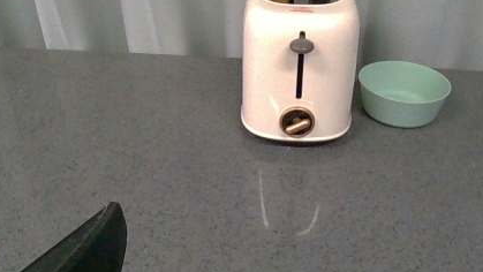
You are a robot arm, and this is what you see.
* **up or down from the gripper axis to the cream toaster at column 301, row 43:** down
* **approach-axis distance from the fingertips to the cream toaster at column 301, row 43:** 36 centimeters
